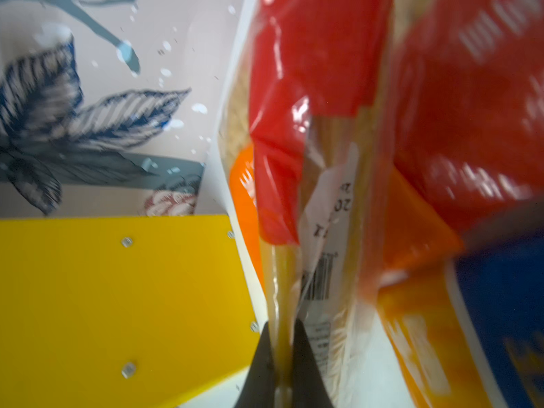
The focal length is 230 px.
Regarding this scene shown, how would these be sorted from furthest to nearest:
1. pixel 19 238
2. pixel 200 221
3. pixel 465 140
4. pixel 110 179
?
pixel 110 179 > pixel 200 221 > pixel 19 238 > pixel 465 140

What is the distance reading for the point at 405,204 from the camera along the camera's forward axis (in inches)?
4.24

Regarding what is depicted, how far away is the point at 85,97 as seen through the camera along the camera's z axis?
1.267 ft

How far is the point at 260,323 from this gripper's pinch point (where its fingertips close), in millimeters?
222

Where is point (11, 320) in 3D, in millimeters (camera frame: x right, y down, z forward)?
(-221, 93, 207)

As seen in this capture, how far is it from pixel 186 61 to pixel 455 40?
1.382 ft

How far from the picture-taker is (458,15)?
83 millimetres

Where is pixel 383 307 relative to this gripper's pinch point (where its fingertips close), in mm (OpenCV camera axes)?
(58, 4, 29)

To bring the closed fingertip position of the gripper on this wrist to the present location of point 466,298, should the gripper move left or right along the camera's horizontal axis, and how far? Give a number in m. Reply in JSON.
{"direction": "right", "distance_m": 0.072}

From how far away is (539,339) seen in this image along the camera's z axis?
2.56 inches

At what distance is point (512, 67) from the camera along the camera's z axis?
2.83 inches

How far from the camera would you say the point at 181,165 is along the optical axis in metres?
0.52

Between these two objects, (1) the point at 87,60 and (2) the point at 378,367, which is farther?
(1) the point at 87,60

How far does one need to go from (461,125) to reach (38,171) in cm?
59.8

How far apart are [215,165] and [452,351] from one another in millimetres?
418

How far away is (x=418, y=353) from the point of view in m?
0.10

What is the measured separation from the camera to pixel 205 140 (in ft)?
1.64

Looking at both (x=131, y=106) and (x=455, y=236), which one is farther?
(x=131, y=106)

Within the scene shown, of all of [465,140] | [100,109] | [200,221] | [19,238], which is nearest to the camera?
[465,140]

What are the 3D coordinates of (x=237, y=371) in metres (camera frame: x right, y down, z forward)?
(-0.038, 0.175, 0.261)

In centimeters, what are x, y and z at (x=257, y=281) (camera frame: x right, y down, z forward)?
(-1.8, 9.4, 30.1)

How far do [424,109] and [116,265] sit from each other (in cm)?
31.1

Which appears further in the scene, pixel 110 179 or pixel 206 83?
pixel 110 179

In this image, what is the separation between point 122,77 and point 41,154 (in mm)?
194

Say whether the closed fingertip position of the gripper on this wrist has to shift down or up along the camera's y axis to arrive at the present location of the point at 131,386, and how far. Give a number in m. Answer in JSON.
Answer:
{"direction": "down", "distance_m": 0.106}

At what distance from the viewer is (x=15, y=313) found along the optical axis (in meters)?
0.21

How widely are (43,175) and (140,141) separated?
0.568 ft
